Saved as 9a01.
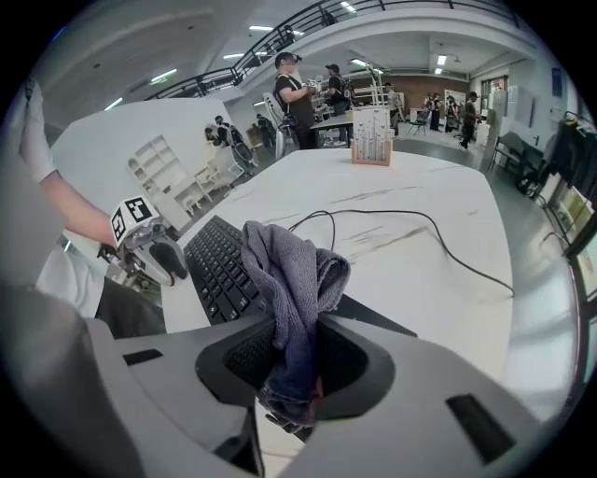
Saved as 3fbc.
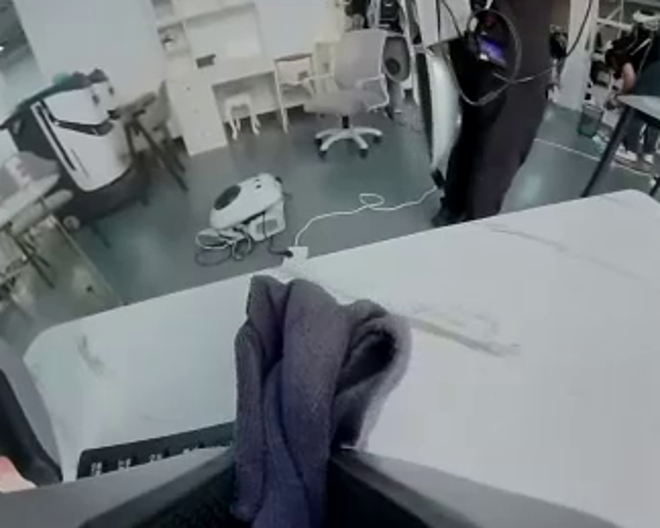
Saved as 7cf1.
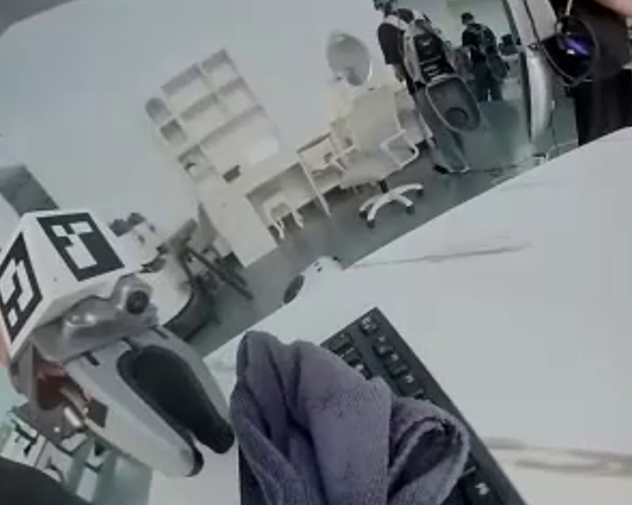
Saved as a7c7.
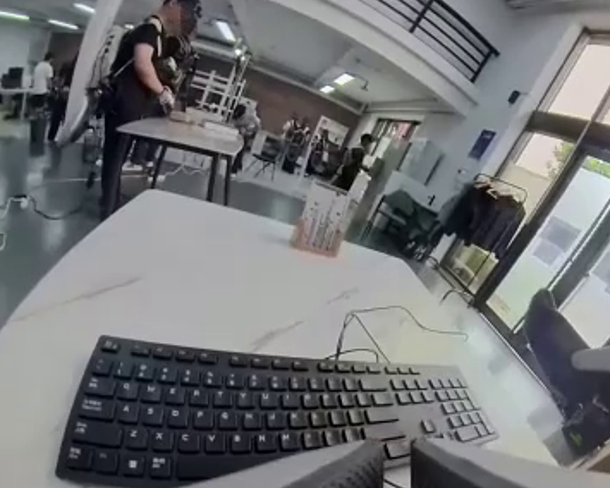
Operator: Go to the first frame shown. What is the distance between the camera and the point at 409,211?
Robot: 17.9 centimetres
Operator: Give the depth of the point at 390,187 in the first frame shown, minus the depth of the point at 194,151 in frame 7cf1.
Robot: -293.4 centimetres
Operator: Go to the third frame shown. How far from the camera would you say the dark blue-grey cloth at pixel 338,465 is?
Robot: 8.3 centimetres
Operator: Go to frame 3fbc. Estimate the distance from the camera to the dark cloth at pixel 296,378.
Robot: 9.5 centimetres
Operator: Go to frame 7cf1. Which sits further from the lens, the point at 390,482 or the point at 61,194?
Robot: The point at 61,194
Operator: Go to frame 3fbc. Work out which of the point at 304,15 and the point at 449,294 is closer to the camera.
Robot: The point at 449,294
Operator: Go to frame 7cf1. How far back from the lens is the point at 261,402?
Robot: 10.4 centimetres
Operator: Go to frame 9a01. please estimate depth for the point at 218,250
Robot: 23.1 centimetres
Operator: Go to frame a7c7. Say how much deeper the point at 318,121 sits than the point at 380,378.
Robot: 602.9 centimetres
